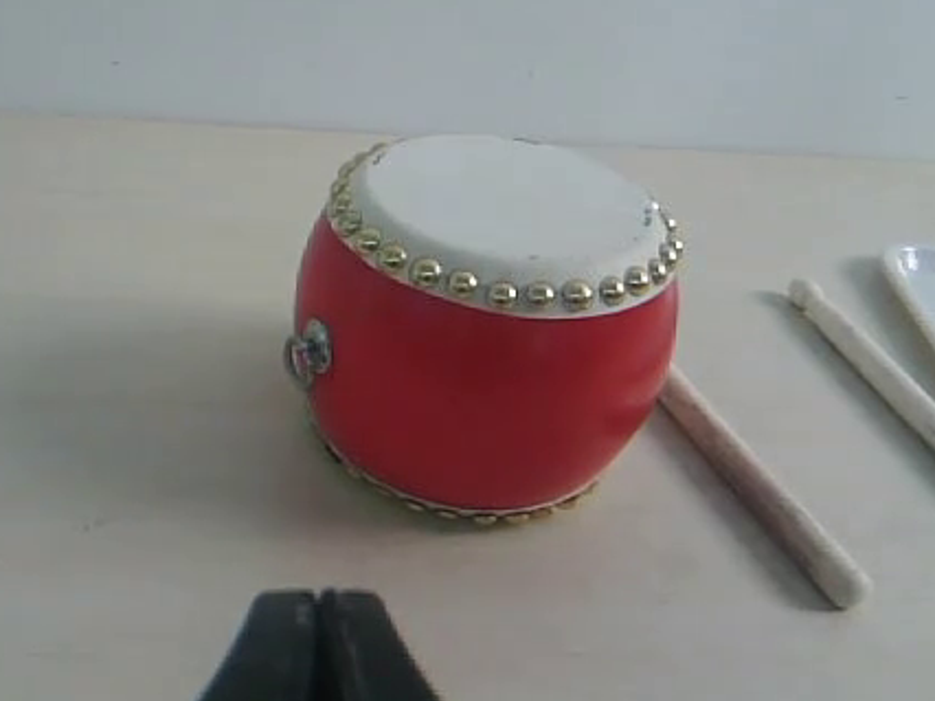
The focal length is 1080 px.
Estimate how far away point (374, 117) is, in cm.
69.5
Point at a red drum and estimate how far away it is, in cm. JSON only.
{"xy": [479, 352], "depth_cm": 34.4}
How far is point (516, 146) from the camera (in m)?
0.419
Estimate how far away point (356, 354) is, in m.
0.366
